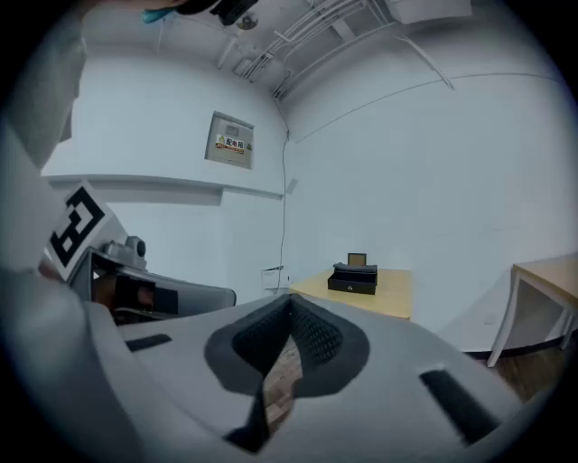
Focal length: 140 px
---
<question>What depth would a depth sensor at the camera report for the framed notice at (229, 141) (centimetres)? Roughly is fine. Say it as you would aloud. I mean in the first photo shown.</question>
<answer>one hundred eleven centimetres</answer>
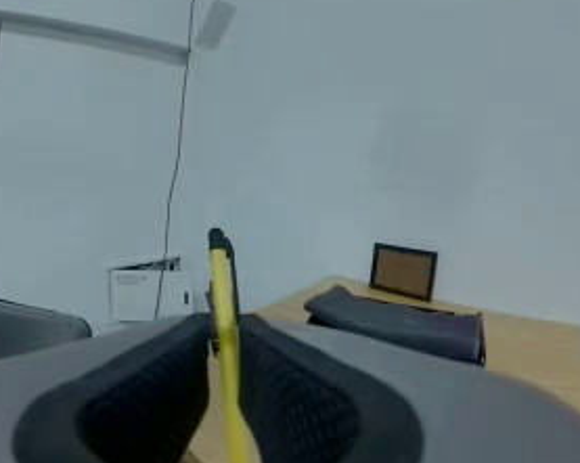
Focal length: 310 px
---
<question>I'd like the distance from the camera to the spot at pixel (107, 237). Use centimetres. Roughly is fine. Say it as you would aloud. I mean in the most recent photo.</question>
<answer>ninety-three centimetres</answer>
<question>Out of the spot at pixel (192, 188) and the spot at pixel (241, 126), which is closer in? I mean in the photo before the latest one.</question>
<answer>the spot at pixel (192, 188)</answer>
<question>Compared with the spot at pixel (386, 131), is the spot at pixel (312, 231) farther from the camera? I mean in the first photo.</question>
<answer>yes</answer>
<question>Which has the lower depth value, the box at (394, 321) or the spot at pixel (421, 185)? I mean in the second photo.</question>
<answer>the box at (394, 321)</answer>
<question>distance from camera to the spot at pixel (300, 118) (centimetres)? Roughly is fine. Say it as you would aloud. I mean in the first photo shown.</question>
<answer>one hundred forty centimetres</answer>
